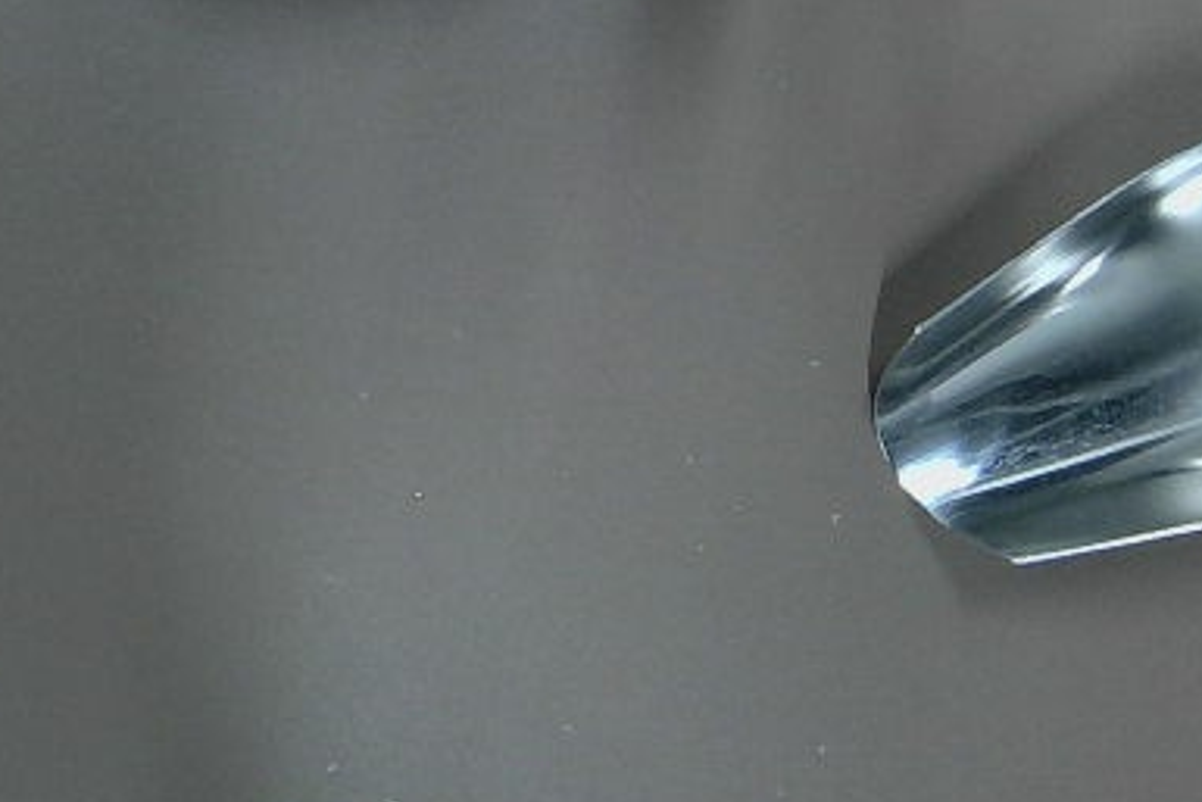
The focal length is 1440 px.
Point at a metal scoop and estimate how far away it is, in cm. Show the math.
Location: (1184, 363)
Endpoints: (1117, 191), (1187, 528)
Size in the image = sqrt((1187 - 1117)**2 + (528 - 191)**2) = 344 px
Physical size ~ 9.2 cm
Depth = focal length * physical size / size in the image = 1440 * 9.2 / 344 = 38.5 cm
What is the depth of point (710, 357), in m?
0.397
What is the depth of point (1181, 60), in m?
0.408
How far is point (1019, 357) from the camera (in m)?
0.387
